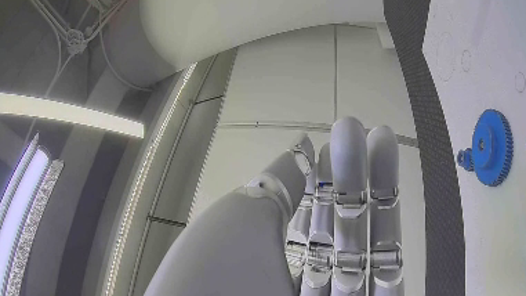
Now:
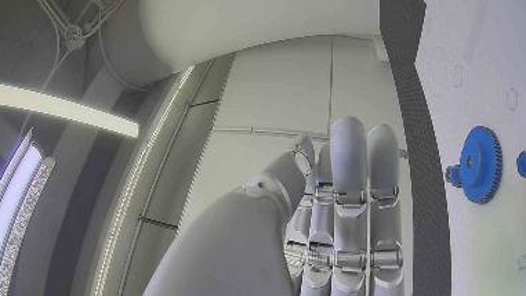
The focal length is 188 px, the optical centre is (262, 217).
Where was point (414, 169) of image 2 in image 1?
[425, 155]
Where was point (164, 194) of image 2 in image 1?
[172, 192]
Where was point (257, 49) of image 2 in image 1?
[259, 42]
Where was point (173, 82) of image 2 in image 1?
[176, 80]
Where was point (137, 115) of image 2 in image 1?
[141, 115]
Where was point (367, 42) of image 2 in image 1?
[371, 30]
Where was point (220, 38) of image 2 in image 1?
[222, 33]
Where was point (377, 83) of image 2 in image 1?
[382, 71]
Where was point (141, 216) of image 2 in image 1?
[149, 215]
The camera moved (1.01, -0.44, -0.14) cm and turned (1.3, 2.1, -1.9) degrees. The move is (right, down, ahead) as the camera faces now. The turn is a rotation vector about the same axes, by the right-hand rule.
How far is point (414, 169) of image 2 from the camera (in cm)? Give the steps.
In image 1: (425, 155)
Lens distortion: too large to triangulate
Depth: about 28.2 cm
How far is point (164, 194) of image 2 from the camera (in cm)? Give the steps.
In image 1: (172, 192)
Lens distortion: too large to triangulate
Depth: about 158.4 cm
